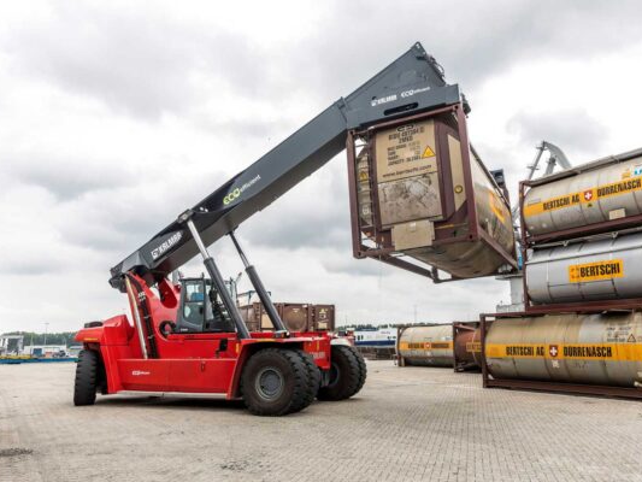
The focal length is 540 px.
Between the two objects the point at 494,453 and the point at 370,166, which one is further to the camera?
the point at 370,166

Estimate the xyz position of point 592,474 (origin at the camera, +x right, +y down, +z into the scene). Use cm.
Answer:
(270, 232, 536)

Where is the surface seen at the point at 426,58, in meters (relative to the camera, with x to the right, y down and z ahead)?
(1.73, -2.98, 8.81)

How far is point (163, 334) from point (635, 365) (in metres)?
9.86

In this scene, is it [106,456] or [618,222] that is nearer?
[106,456]

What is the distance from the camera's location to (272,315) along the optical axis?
12154mm

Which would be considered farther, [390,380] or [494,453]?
[390,380]

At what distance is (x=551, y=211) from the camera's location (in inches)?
511

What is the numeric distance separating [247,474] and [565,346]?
29.0ft

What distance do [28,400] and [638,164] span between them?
15302 millimetres

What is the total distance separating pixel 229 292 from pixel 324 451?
16.4 feet

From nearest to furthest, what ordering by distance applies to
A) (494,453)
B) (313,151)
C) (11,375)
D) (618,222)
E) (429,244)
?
(494,453)
(429,244)
(313,151)
(618,222)
(11,375)

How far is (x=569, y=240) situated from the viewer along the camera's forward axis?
1285 centimetres

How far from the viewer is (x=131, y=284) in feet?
39.7

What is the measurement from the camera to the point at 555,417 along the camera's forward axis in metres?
8.99

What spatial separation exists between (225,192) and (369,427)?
552 centimetres

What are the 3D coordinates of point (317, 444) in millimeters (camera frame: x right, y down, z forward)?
(-46, 2655, 7109)

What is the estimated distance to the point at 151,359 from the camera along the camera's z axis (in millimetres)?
11501

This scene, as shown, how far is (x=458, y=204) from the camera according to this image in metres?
7.64

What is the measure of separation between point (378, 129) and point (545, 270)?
6.68 m

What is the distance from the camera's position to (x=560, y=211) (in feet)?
41.9

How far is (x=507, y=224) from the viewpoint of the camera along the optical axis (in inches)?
428

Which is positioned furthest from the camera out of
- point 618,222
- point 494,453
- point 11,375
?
point 11,375
